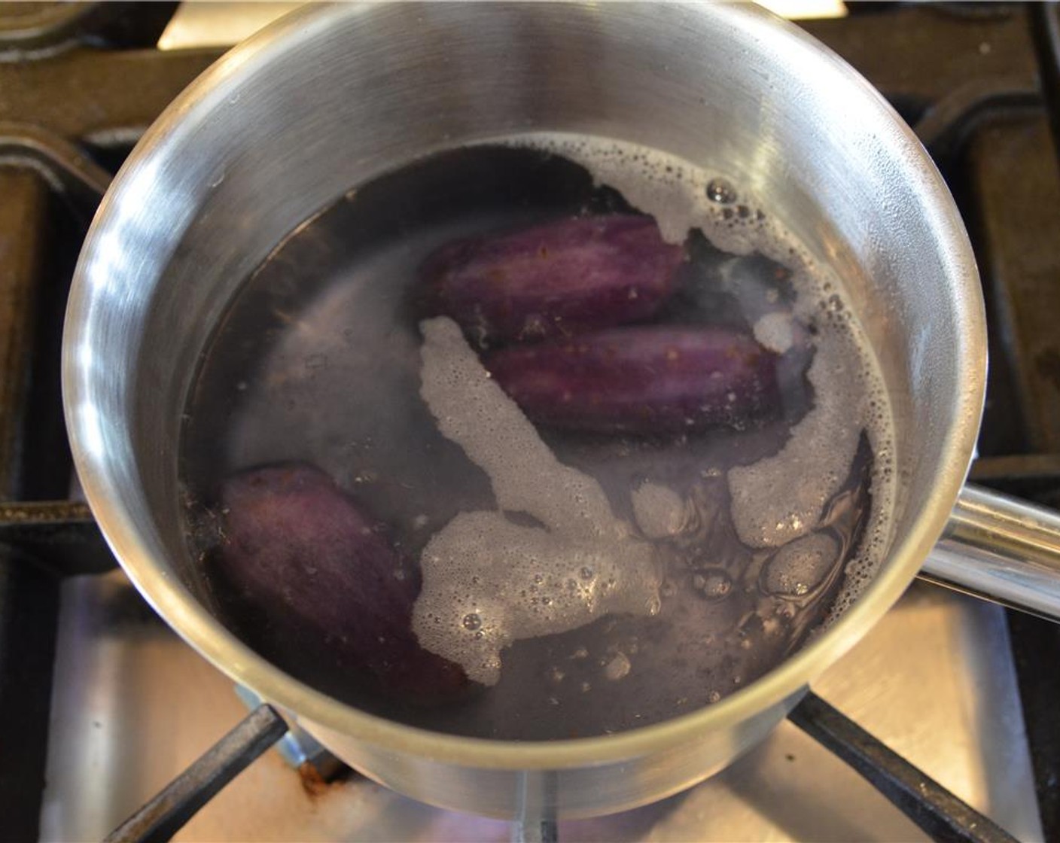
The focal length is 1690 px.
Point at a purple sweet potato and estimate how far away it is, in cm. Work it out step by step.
Position in the image: (641, 381)
Endpoints: (494, 376), (774, 381)
Apparent span = √((774 - 494)² + (381 - 376)²) = 280 px
Actual span ≈ 6.7 cm
Depth = focal length × actual span / apparent span = 1690 × 6.7 / 280 = 40.4 cm
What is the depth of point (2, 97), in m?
0.436
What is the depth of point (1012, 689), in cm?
40.0
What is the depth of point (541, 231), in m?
0.427
